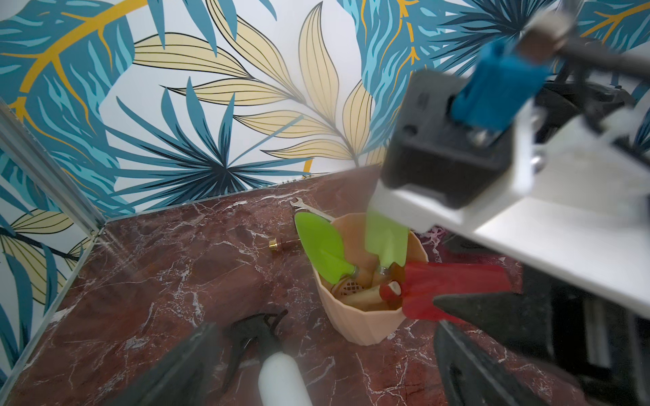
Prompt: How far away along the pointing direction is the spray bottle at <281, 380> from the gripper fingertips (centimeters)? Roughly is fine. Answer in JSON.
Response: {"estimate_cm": 8}

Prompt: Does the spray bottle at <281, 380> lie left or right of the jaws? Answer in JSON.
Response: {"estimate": "left"}

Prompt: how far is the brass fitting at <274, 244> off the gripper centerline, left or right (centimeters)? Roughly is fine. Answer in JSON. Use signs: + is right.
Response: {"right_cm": -9}

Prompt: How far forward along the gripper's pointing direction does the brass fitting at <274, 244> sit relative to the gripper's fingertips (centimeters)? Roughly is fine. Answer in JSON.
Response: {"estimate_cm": 28}

